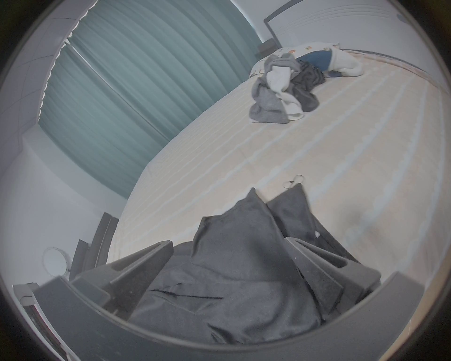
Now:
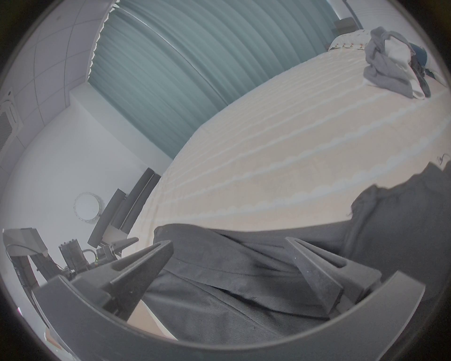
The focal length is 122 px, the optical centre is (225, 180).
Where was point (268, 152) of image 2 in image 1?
[178, 199]
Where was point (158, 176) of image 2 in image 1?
[116, 219]
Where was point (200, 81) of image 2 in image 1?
[141, 121]
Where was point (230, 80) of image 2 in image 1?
[168, 118]
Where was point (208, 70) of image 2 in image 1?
[147, 111]
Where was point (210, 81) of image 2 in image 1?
[150, 120]
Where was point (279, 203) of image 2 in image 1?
[179, 235]
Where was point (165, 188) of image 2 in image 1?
[123, 233]
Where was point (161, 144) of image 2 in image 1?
[113, 186]
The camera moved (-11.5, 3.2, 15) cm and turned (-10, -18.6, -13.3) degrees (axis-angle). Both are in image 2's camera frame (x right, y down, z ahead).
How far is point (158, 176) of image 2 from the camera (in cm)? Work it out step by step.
In image 1: (116, 219)
Lens distortion: too large to triangulate
Depth ≈ 210.7 cm
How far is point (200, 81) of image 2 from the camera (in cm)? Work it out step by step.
In image 1: (141, 121)
Lens distortion: too large to triangulate
Depth ≈ 120.3 cm
